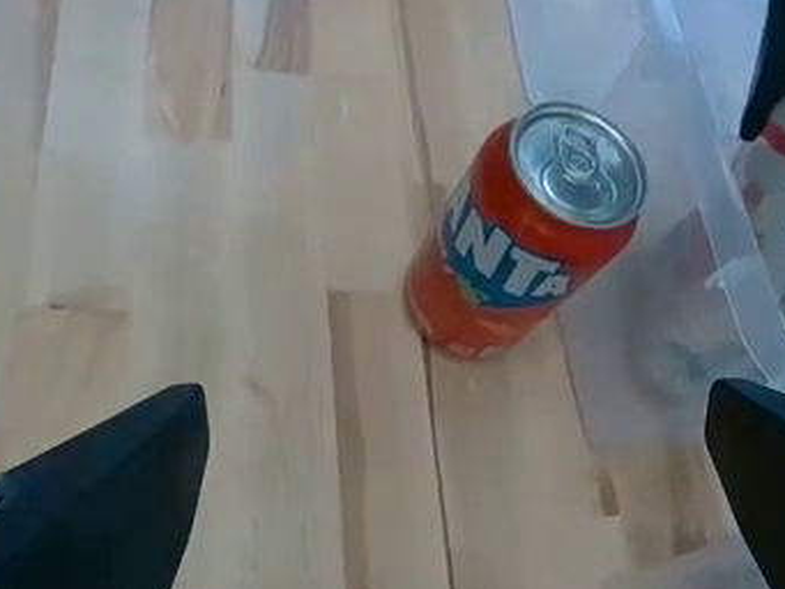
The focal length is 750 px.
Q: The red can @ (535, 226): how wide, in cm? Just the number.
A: 5.9
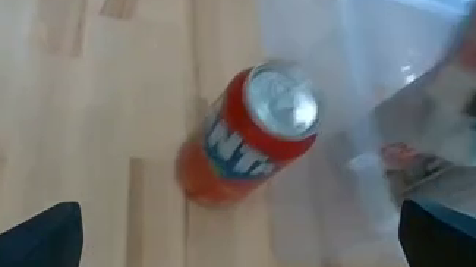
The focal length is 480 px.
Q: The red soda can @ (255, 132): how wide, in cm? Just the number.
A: 5.7
